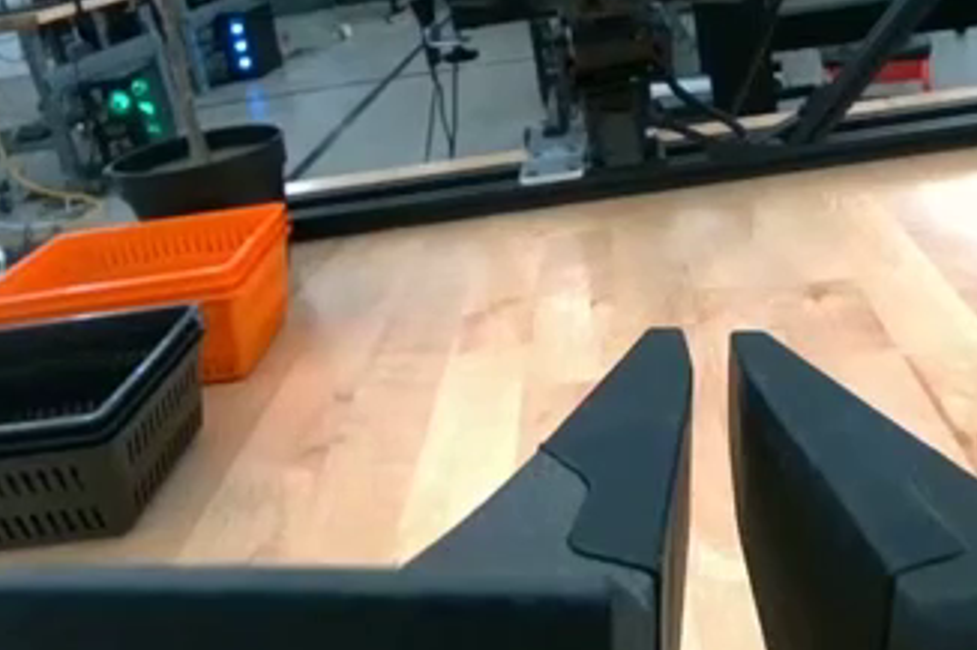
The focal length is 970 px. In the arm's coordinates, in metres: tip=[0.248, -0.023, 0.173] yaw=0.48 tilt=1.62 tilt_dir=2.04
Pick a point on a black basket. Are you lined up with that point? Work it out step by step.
Black basket: at (1, 444)
Where the gripper would land if lowered vertically: below the image
Gap right in the image ~ -0.282 m
Gap up in the image ~ 0.251 m
Image right, in the arm's axes = (cos(yaw), sin(yaw)) = (cos(0.48), sin(0.48)) = (0.887, 0.462)
Image up, in the arm's axes = (-sin(yaw), cos(yaw)) = (-0.462, 0.887)
Move = gap right * image right + gap up * image up = -0.282 * (0.887, 0.462) + 0.251 * (-0.462, 0.887) = (-0.366, 0.092) m
Goal = tip + move = (0.248, -0.023) + (-0.366, 0.092) = (-0.118, 0.069) m
Length of the move = sqrt((-0.366)**2 + 0.092**2) = 0.377 m
Lined up (within 0.02 m)? 0.377 >= 0.02, so no
